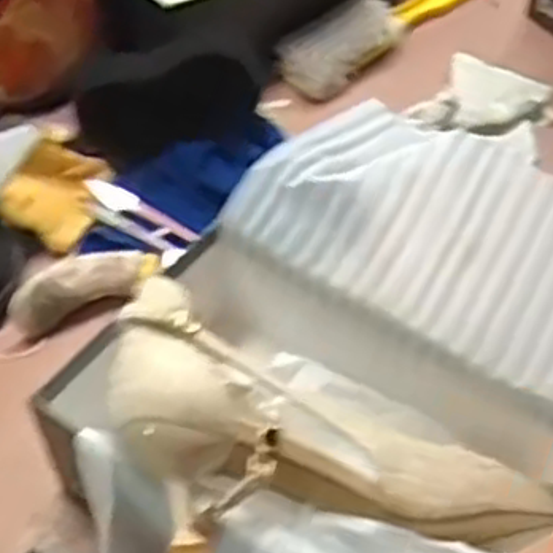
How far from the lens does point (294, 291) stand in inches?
21.95

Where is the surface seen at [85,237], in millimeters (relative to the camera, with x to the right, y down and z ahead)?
(-127, -26, 665)

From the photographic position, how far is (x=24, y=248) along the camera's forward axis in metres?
0.66

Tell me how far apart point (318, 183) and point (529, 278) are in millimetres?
138

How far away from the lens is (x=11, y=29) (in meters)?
0.65

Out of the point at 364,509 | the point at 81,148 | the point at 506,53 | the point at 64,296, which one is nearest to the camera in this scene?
the point at 364,509

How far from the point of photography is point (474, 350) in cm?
57.5

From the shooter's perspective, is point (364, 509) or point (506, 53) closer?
point (364, 509)

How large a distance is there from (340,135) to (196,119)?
5.79 inches

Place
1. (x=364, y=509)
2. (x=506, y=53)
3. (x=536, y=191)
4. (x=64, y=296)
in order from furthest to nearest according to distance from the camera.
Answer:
(x=506, y=53) > (x=64, y=296) > (x=536, y=191) > (x=364, y=509)

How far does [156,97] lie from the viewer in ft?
2.21

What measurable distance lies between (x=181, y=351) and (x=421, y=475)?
0.13 meters

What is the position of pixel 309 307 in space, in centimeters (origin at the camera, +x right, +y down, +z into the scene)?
(1.9, 1.8, 55.4)

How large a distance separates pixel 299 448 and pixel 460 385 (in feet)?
0.39

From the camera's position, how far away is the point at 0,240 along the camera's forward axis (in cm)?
64.7

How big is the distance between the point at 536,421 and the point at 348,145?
18.9 centimetres

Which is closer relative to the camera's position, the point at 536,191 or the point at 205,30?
the point at 536,191

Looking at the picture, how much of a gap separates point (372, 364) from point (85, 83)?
0.28 metres

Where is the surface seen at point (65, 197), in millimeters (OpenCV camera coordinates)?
(-141, -53, 676)

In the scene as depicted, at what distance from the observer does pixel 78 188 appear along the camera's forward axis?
67.9 cm

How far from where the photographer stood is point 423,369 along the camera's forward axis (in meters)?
0.53

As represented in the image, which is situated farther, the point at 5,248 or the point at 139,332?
the point at 5,248

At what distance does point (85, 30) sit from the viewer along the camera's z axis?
0.67 m
